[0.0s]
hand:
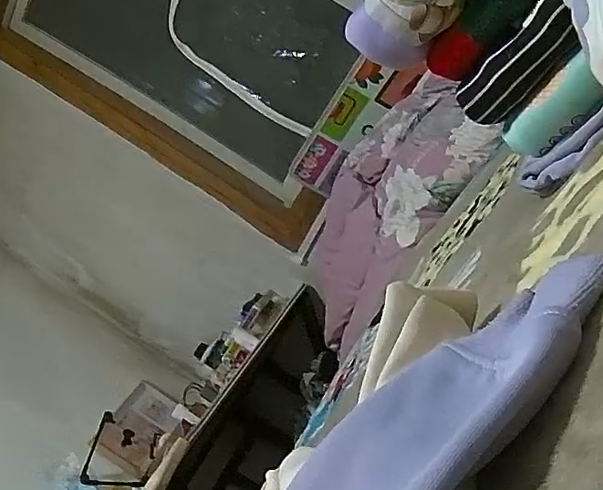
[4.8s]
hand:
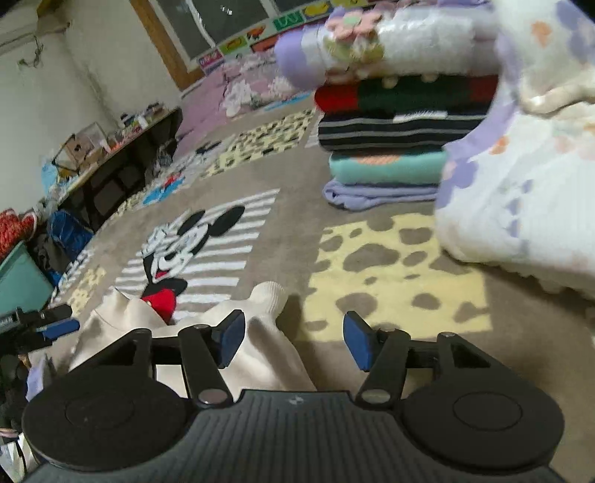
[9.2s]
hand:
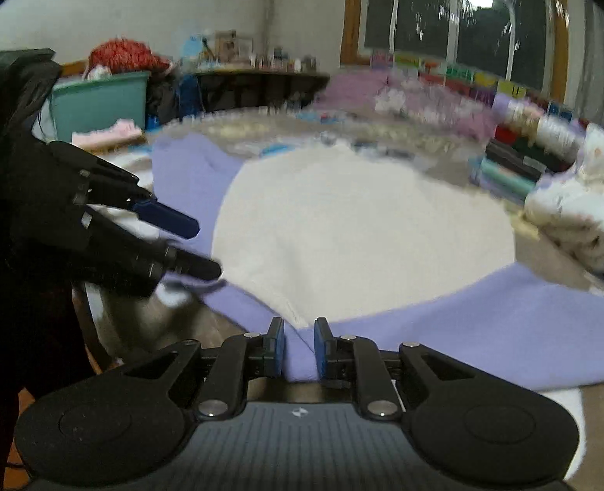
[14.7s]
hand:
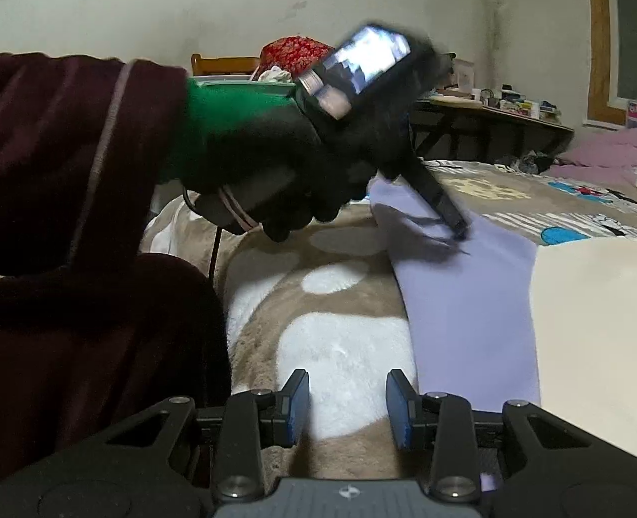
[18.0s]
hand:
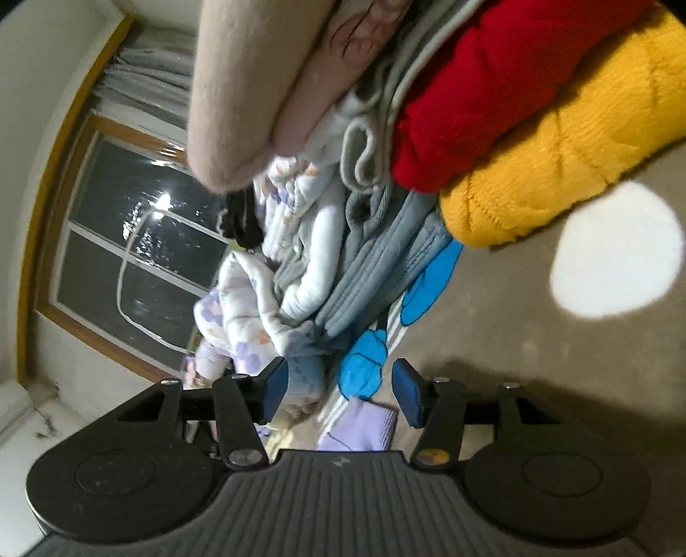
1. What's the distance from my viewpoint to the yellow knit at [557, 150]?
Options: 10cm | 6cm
10cm
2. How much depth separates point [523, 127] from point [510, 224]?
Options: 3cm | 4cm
3cm
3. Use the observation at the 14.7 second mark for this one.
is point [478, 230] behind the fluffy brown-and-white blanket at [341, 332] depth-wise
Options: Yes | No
Yes
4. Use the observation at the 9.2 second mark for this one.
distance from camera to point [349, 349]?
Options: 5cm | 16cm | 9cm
9cm
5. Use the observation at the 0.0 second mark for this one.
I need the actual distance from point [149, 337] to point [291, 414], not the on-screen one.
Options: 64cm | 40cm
64cm
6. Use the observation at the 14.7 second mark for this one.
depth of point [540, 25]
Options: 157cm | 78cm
157cm
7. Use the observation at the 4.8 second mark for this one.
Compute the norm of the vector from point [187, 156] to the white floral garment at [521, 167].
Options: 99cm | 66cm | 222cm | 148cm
99cm
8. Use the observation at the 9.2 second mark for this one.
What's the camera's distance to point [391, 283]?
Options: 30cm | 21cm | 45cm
21cm
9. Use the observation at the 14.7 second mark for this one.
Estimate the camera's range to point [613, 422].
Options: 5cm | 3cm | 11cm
11cm
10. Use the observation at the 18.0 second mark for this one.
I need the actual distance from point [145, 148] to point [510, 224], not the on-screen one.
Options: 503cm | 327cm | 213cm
213cm
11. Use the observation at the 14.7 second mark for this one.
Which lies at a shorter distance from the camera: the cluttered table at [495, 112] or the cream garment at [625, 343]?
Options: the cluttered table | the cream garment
the cream garment
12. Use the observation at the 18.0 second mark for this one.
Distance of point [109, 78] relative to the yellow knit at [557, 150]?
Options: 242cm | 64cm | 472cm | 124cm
242cm
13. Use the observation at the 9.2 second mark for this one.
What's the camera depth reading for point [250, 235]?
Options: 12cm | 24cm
24cm
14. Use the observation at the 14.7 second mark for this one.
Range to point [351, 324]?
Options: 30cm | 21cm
21cm
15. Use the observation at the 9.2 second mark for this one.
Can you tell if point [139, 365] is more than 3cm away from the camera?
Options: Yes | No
Yes
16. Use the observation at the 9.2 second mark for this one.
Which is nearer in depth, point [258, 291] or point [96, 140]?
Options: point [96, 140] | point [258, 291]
point [258, 291]
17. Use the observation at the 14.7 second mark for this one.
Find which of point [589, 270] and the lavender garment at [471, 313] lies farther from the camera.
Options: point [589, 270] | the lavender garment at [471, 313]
point [589, 270]
